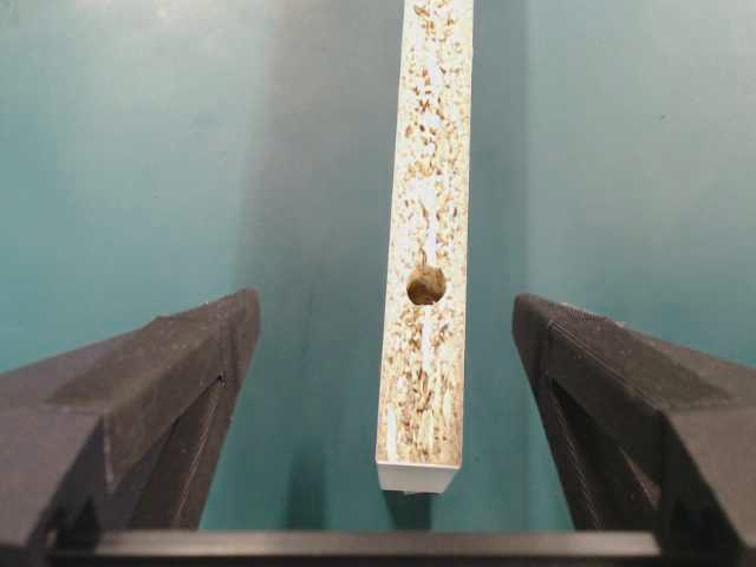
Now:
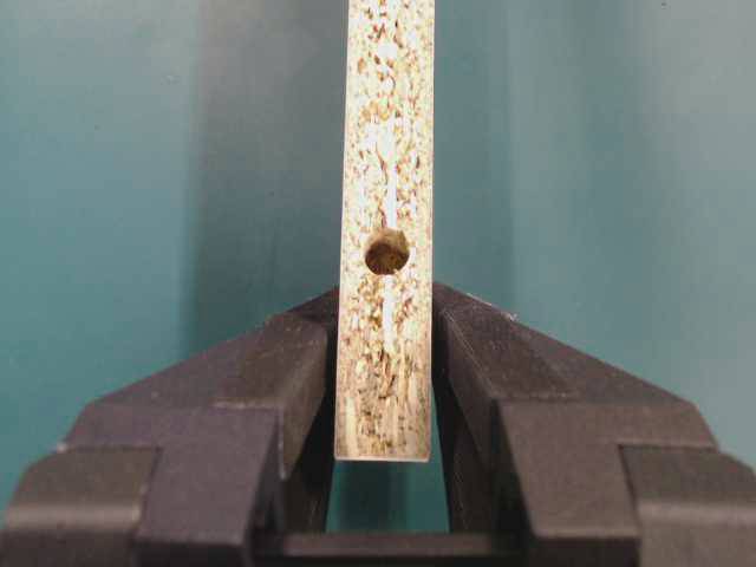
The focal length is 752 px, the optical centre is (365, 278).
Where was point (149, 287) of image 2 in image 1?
hidden
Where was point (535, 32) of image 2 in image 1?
[556, 131]
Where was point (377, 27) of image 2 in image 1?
[422, 102]
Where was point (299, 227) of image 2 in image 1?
[338, 292]
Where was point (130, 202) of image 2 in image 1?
[183, 264]
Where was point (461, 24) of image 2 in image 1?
[490, 121]
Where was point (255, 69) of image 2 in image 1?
[304, 152]
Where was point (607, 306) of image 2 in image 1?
hidden
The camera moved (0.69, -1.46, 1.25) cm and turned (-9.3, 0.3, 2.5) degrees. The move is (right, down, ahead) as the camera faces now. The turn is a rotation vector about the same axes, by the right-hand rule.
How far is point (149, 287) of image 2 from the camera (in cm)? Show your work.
Match in image 1: hidden, so can't triangulate
Estimated depth ~ 17.2 cm
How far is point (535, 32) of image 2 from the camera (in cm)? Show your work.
Match in image 1: (556, 131)
Lens distortion: small
With the camera's turn undone = (556, 131) rotated by (9.3, -0.3, -2.5) degrees = (551, -9)
Parallax in y = -9 - 32 = -41 px
Pixels from centre = -9 - 278 = -287 px
Depth = (focal length * move down - pixels from centre * move ahead) / parallax = (752 * (-1.46) - (-287) * 1.25) / (-41) = (-1097.92 - (-358.75)) / (-41) = -739.17 / (-41) = 18.0 cm
